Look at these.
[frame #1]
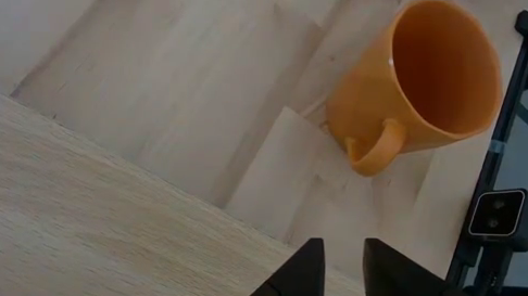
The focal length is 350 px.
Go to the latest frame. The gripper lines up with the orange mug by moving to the right.
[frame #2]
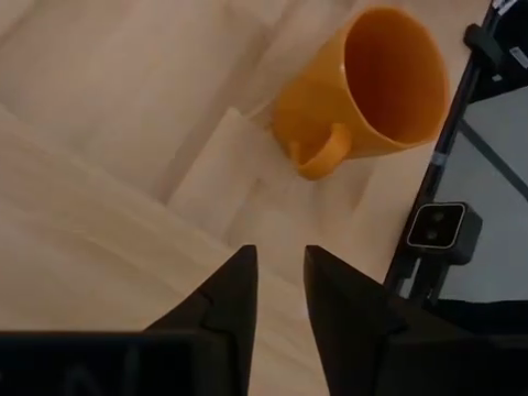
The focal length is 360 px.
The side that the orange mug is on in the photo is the right.
